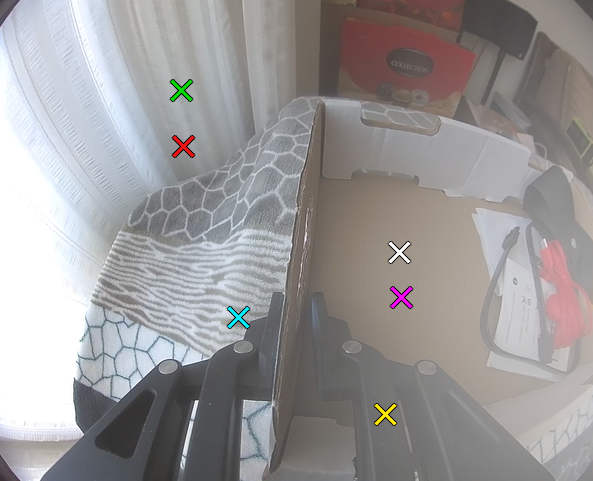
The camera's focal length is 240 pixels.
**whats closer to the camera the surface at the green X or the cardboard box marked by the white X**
cardboard box marked by the white X

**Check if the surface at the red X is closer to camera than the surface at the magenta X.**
no

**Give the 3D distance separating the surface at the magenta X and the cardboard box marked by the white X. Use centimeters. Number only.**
2.9

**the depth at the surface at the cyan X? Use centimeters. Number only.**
13.3

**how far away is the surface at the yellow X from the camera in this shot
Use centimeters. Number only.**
4.9

